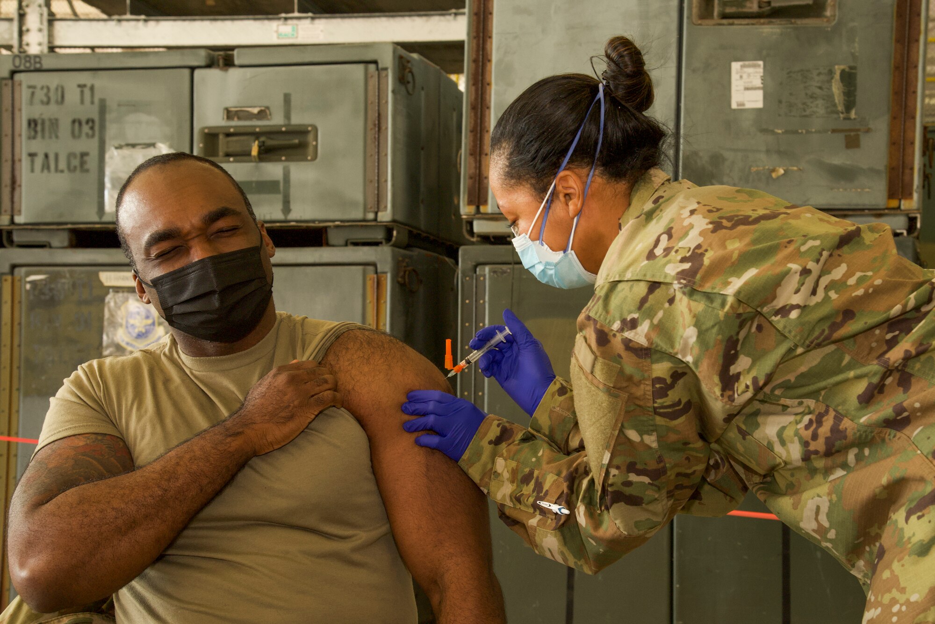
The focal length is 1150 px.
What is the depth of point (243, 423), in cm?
143.4
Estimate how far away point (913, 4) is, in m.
2.060
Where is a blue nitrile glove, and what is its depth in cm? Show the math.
Location: (516, 362)
Endpoints: (493, 325), (537, 405)
Size in pixels = sqrt((537 - 493)**2 + (405 - 325)**2) = 91 px
True size ~ 14.2 cm
Distance from the camera = focal length * true size / size in pixels = 1150 * 14.2 / 91 = 179.5 cm
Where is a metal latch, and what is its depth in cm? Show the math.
Location: (259, 143)
Endpoints: (198, 144), (317, 143)
Size in pixels = sqrt((317 - 198)**2 + (144 - 143)**2) = 119 px
True size ~ 23.4 cm
Distance from the camera = focal length * true size / size in pixels = 1150 * 23.4 / 119 = 226.1 cm
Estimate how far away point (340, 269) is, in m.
2.251
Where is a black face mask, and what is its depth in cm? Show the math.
Location: (216, 295)
Endpoints: (161, 306), (271, 284)
Size in pixels = sqrt((271 - 161)**2 + (306 - 284)**2) = 112 px
True size ~ 14.7 cm
Distance from the camera = focal length * true size / size in pixels = 1150 * 14.7 / 112 = 150.9 cm
